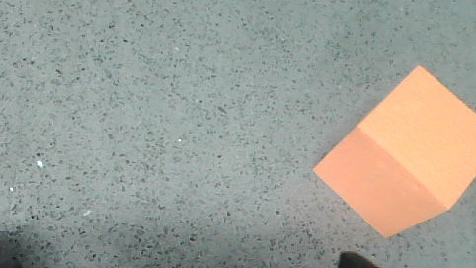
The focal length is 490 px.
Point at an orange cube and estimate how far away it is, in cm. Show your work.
Location: (409, 161)
Edges: (358, 213), (462, 102)
Size in pixels = √((462 - 358)² + (213 - 102)²) = 152 px
True size ≈ 8.3 cm
Distance = focal length · true size / size in pixels = 490 · 8.3 / 152 = 26.8 cm
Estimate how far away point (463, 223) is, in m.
0.31
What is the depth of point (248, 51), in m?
0.34
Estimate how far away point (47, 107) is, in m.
0.29
